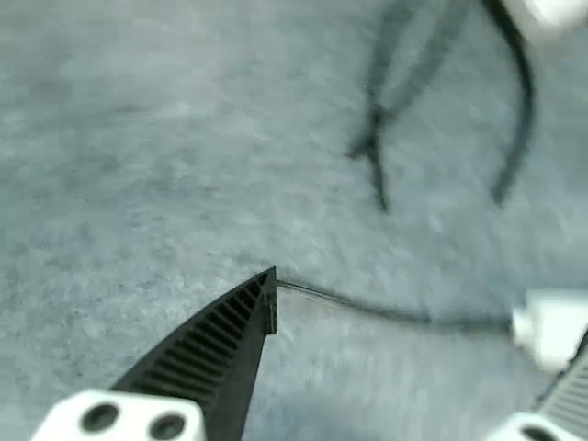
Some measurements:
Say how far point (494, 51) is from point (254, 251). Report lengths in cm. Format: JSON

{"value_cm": 14.7}

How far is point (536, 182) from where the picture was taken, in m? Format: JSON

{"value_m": 0.192}

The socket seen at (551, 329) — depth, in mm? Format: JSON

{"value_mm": 180}

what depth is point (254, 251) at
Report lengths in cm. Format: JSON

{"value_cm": 21.1}

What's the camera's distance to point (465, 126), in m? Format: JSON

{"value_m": 0.194}

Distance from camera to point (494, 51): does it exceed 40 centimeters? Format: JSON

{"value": false}

